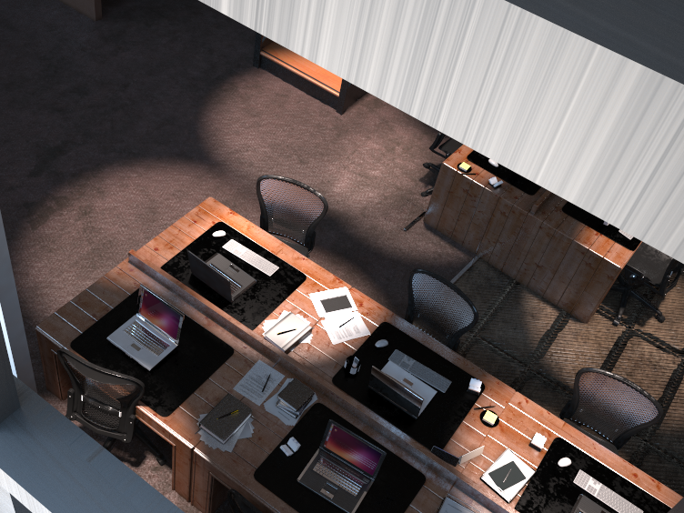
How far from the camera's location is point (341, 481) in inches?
190

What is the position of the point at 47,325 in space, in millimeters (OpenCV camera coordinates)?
(-1933, 451, 5267)

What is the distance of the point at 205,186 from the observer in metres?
7.45

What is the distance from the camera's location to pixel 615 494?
509 cm

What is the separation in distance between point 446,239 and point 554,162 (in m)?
7.26

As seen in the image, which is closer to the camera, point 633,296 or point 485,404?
point 485,404

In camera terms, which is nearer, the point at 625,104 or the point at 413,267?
the point at 625,104

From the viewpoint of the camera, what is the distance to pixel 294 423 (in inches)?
200

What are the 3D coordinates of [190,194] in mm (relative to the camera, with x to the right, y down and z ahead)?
(-1386, -570, 7357)

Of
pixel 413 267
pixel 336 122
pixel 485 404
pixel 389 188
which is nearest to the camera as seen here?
pixel 485 404

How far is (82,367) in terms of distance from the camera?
4773mm

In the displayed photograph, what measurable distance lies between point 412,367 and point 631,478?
5.12 ft

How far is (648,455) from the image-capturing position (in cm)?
625

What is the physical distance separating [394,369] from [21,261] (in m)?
3.23

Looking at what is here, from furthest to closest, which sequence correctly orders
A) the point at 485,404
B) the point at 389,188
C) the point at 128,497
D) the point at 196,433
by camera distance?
the point at 389,188
the point at 485,404
the point at 196,433
the point at 128,497

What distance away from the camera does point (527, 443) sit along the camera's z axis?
5257mm

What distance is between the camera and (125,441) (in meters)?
5.15

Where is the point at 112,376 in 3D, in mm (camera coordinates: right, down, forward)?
(-1357, 707, 4743)

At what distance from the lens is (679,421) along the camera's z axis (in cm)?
652

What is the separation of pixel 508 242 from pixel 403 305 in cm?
111

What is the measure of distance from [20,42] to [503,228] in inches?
213

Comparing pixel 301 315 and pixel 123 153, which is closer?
pixel 301 315

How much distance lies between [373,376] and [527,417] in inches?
43.4
